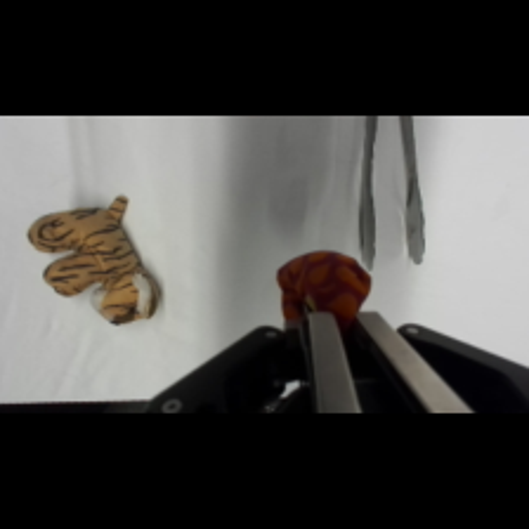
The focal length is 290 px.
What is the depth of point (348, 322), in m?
0.119
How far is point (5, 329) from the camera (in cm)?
34.7
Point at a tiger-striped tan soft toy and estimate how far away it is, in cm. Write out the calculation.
Location: (102, 253)
Endpoints: (75, 211), (114, 322)
Apparent size = √((114 − 75)² + (322 − 211)²) = 118 px
Real size ≈ 11.8 cm
Depth = focal length × real size / apparent size = 290 × 11.8 / 118 = 29.0 cm
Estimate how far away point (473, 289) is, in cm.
36.5
